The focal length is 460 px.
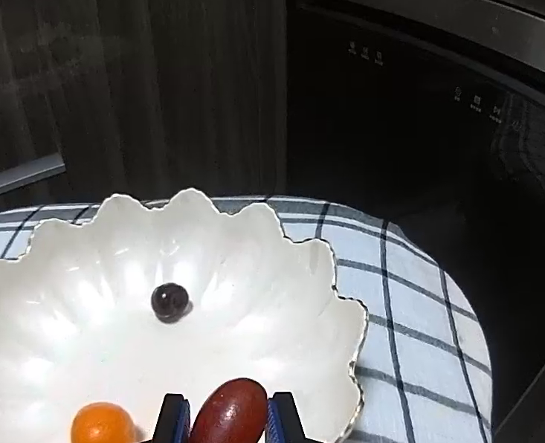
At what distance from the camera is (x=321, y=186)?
2.681 ft

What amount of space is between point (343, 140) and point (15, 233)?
19.35 inches

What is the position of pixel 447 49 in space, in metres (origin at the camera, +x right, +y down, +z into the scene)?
(0.199, -0.198, 0.468)

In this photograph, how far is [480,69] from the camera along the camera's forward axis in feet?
1.432

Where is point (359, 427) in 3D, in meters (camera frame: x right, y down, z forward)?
(0.059, 0.131, 0.273)

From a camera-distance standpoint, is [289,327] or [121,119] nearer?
[289,327]

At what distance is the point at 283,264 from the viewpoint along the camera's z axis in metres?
0.330

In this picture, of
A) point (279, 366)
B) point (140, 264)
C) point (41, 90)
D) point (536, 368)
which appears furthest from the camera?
point (41, 90)

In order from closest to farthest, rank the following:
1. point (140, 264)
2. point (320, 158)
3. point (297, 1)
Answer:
point (140, 264)
point (297, 1)
point (320, 158)

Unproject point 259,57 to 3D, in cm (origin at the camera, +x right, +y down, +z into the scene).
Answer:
(-1.9, -29.6, 78.9)

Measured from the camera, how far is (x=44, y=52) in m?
0.595

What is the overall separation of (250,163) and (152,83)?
0.887 ft

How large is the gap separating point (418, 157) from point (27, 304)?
1.584 ft

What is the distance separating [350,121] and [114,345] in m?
0.496

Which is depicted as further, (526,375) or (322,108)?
(322,108)

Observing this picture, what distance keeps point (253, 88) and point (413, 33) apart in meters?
0.375

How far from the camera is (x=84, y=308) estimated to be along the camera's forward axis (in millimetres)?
342

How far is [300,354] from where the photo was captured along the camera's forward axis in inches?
11.60

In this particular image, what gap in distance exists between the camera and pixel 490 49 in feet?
1.368

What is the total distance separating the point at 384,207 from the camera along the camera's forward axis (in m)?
0.678

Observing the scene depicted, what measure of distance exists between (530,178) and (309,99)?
0.415 m

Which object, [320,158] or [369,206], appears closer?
[369,206]

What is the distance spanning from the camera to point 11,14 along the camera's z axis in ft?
1.757
